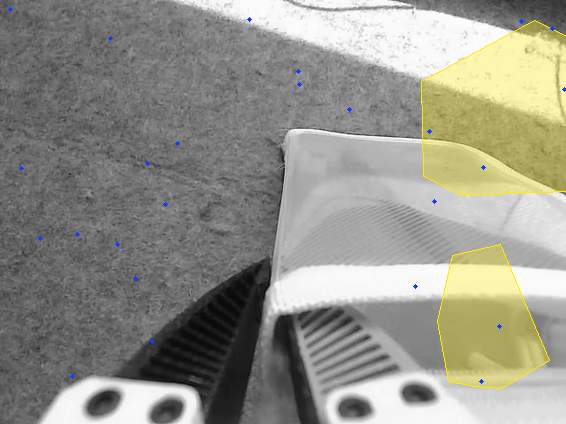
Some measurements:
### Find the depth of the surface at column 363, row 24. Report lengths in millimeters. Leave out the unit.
311

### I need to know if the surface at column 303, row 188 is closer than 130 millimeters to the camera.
No

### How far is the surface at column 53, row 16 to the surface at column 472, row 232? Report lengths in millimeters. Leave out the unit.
354

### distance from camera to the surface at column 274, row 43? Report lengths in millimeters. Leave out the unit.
308

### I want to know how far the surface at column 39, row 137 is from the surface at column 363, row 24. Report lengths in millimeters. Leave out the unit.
258

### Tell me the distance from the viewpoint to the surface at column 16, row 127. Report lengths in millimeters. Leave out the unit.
297

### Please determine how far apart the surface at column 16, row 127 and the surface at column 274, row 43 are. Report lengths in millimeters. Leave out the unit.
203

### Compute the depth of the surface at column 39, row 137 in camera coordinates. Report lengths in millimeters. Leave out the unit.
295

